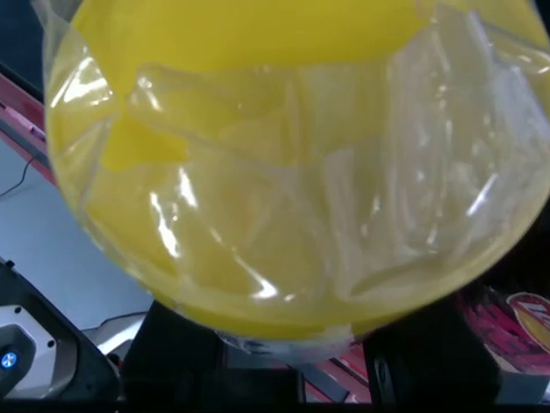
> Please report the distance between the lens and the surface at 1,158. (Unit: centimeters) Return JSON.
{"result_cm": 138.4}
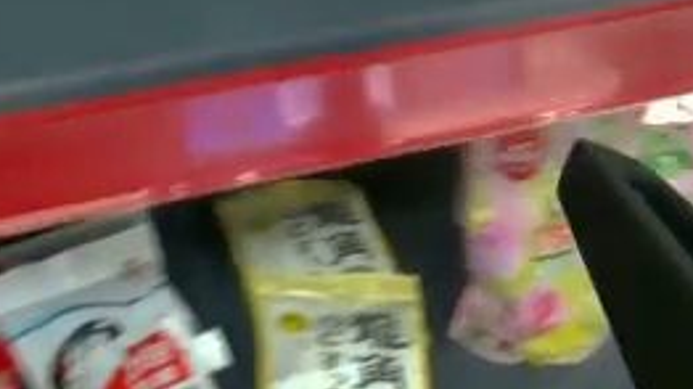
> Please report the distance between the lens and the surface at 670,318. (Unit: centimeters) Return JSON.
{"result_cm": 11.0}
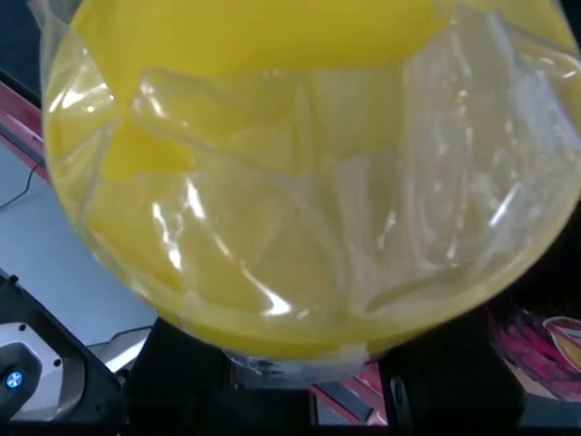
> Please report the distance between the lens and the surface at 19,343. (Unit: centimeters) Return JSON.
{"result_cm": 40.9}
